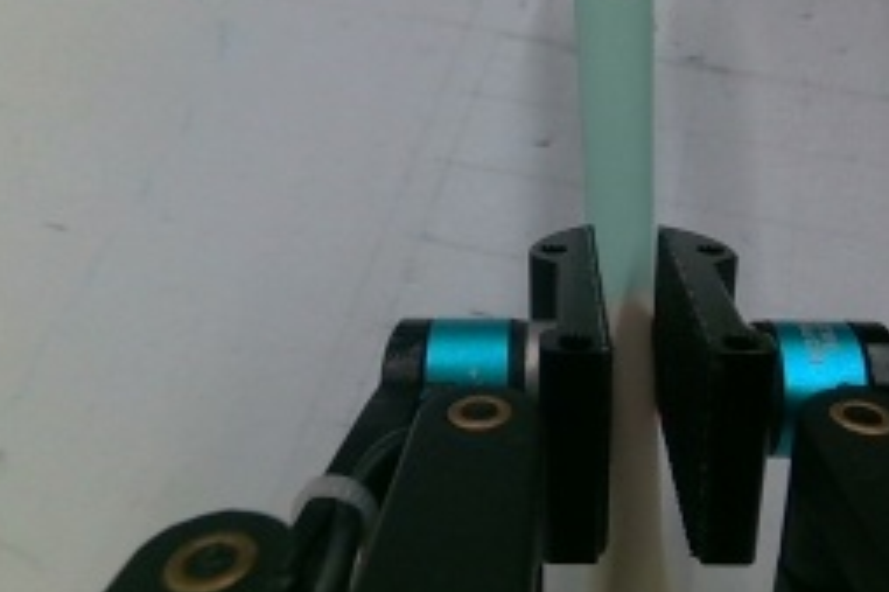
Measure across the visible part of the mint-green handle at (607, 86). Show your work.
Physical span ≈ 1.2 cm
Endpoints: (582, 88), (652, 85)
Apparent span = √((652 - 582)² + (88 - 85)²) = 70 px
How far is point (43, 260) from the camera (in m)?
0.15
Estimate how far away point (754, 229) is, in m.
0.15
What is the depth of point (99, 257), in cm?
14.8
